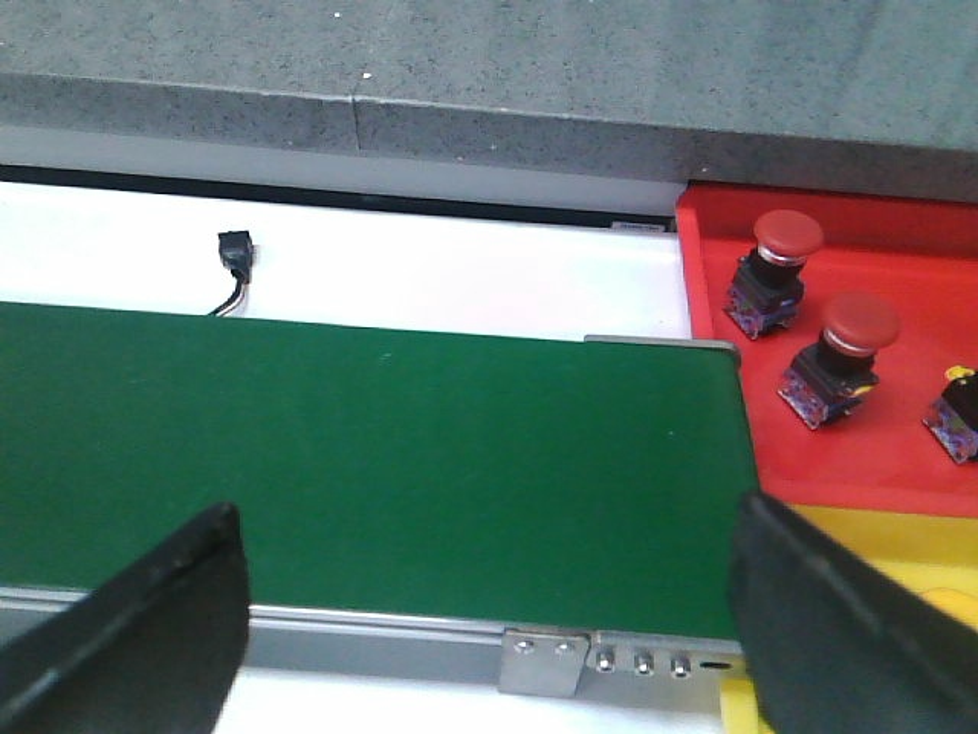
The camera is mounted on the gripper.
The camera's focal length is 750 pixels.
Input: If you were aiming the camera, would you swing it right or left to put the dark red mushroom-head push button at (766, 291) dead centre?
Output: right
Input: Compared with the right side of the image, does the left side show more or less of the red plastic tray at (905, 251)?
Output: less
Input: Which way, left or right, should you tell someone standing behind the camera and facing the same way to turn so the red plastic tray at (905, 251) is straight ahead?
Output: right
